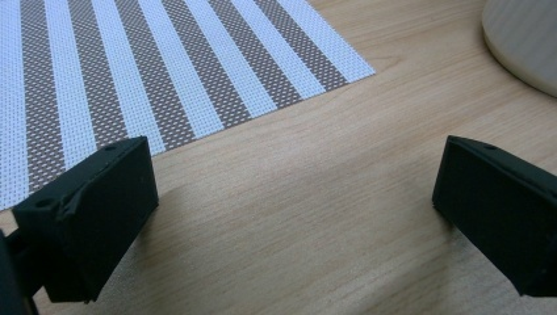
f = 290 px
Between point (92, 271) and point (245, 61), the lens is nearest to point (92, 271).
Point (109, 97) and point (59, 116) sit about 0.019 metres from each other.
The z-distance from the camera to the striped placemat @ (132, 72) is 0.124 metres.
